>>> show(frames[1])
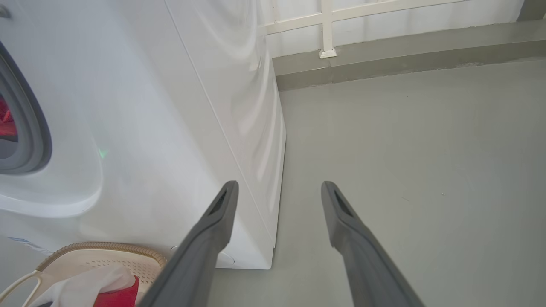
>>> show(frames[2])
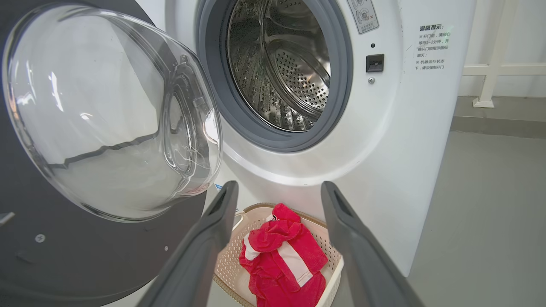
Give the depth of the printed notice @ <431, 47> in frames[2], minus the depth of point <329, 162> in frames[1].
-0.39 metres
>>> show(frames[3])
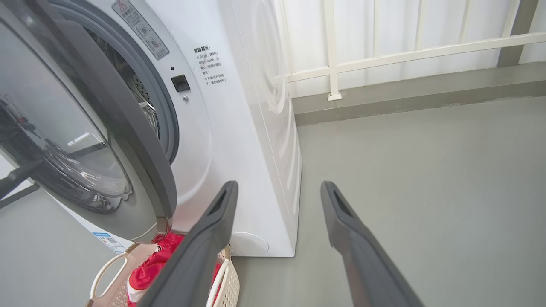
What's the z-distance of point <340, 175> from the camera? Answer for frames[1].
0.57 metres
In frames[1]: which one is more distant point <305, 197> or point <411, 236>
point <305, 197>
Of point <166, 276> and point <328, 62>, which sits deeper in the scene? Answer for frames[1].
point <328, 62>
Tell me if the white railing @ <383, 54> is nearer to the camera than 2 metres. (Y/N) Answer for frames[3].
Y
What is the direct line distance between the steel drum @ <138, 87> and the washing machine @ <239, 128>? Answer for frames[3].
0.19 metres
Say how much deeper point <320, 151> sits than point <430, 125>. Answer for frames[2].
0.15 metres
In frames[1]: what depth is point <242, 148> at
0.29 metres
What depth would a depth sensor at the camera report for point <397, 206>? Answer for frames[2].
0.38 metres
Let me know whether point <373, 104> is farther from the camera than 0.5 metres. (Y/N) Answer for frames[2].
N
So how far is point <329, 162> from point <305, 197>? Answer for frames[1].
0.15 metres
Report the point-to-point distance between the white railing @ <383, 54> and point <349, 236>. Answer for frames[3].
1.36 metres
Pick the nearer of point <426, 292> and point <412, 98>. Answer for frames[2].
point <412, 98>
